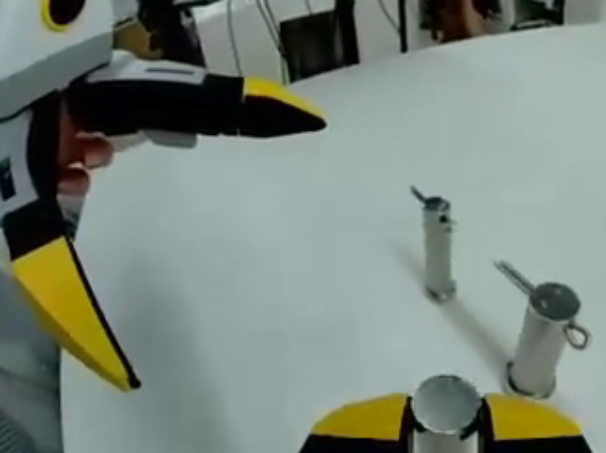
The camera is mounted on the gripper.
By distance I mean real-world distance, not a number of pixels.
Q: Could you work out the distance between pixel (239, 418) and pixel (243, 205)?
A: roughly 18.4 cm
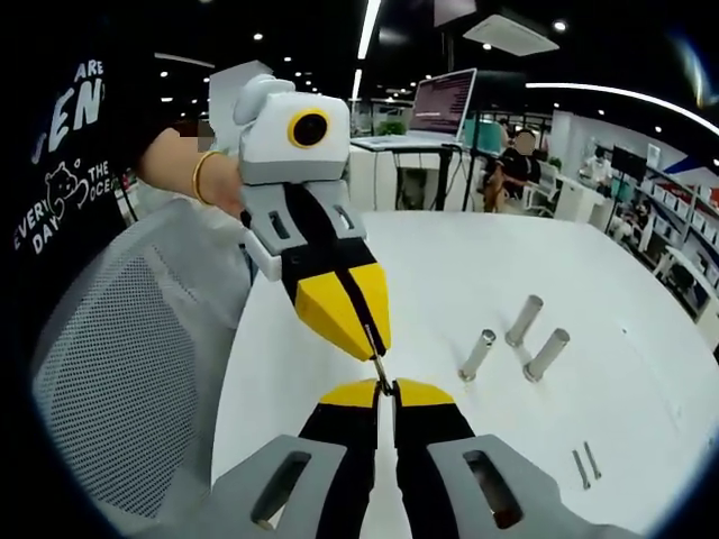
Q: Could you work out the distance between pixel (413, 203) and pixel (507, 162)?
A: roughly 108.7 cm
